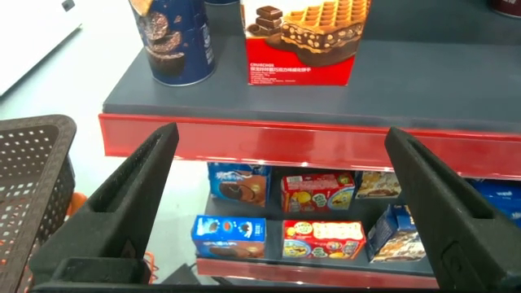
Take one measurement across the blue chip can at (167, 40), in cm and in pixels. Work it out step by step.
True span: about 5.9 cm
Edge pixels: (144, 44), (209, 34)
Span in pixels = sqrt((209 - 144)^2 + (44 - 34)^2) = 66 px
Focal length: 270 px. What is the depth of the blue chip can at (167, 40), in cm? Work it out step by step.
Distance from the camera = focal length * true span / span in pixels = 270 * 5.9 / 66 = 24.1 cm
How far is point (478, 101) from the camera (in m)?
0.241
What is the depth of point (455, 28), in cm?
33.1
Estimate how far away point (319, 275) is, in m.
0.537
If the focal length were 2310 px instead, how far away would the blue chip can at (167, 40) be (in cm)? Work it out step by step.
Distance from the camera = focal length * true span / span in pixels = 2310 * 5.9 / 66 = 206.5 cm
